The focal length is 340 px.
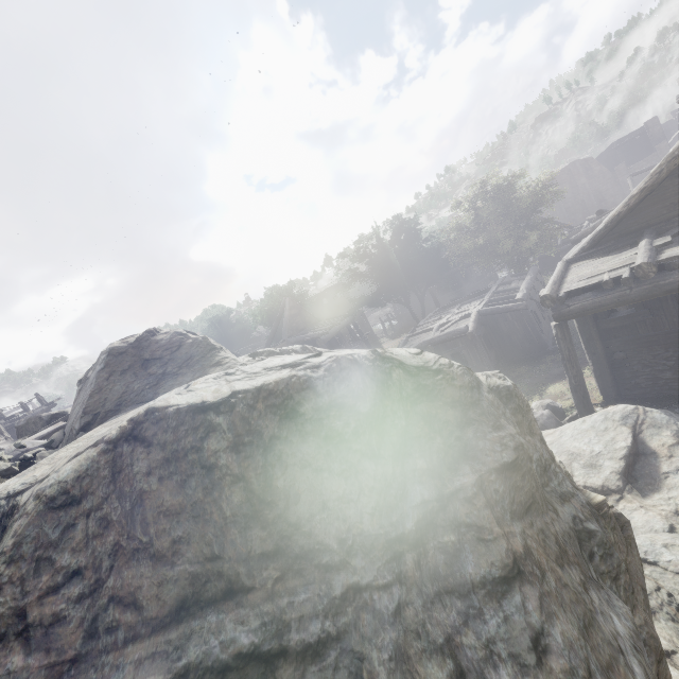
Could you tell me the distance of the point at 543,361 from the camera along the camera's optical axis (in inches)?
659

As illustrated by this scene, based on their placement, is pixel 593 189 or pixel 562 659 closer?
pixel 562 659

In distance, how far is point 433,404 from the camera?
6.09 ft

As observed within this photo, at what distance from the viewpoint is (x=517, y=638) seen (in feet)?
3.81

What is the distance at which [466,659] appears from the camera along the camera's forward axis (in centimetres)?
109

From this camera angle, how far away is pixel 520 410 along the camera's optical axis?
2348mm

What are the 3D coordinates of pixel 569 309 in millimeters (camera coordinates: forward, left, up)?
(9438, -6385, 841)

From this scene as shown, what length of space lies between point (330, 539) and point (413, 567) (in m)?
0.35

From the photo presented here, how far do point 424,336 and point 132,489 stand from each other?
19.8 metres

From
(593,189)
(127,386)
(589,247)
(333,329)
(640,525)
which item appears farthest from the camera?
(593,189)

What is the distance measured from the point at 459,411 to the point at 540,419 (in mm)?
10575

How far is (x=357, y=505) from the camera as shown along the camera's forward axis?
141 cm

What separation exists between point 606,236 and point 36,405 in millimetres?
69672

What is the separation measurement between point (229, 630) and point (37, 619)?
0.55 metres

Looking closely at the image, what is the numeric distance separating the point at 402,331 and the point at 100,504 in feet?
138

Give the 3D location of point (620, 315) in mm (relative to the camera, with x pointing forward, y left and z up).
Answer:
(10461, -8647, 736)

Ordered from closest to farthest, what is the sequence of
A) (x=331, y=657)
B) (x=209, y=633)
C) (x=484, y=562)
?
(x=209, y=633) < (x=331, y=657) < (x=484, y=562)

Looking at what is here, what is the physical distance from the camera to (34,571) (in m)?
1.04

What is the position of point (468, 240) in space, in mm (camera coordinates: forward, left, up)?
(28047, -10649, 8195)

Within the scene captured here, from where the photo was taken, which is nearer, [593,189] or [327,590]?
[327,590]

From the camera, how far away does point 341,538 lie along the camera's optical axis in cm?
133

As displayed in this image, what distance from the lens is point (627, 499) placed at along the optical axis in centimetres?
596

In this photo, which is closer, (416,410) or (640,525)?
(416,410)
